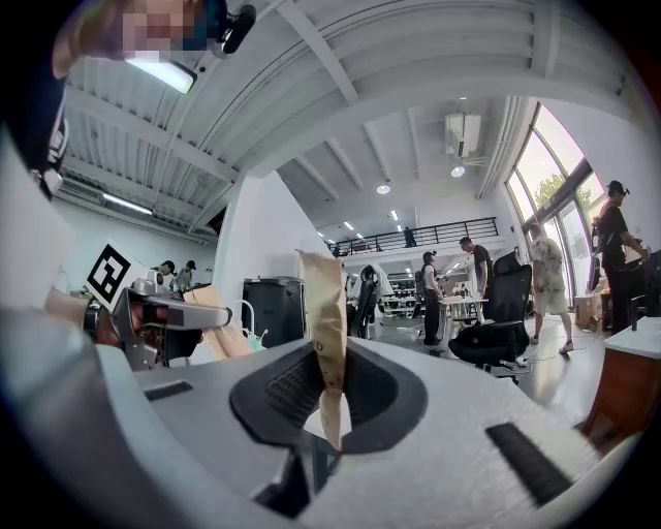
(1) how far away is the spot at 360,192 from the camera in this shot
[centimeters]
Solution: 690.0 cm
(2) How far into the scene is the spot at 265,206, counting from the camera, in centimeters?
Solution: 290.5 cm
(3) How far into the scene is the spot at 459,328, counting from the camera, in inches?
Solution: 44.5 in
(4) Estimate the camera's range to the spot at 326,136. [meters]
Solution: 1.270 m
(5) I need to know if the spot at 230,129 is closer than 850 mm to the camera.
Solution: no
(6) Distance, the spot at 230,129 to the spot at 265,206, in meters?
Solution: 1.698 m
